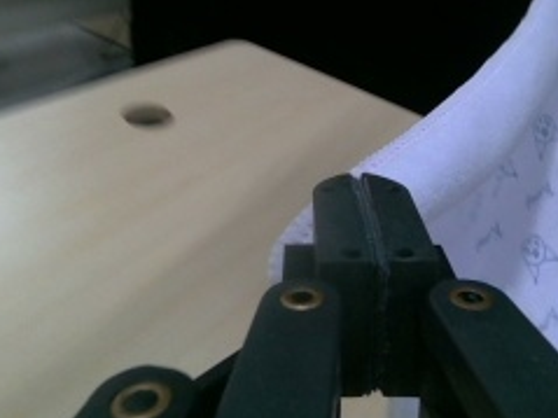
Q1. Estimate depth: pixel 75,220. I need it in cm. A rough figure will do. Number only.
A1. 39

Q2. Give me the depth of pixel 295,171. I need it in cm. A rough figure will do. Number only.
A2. 48

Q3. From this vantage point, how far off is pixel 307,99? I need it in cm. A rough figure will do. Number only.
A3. 61

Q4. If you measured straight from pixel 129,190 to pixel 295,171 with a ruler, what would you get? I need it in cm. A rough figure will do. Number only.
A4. 15

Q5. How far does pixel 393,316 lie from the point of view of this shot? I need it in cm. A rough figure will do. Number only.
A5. 8

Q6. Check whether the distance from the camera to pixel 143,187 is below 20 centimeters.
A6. no

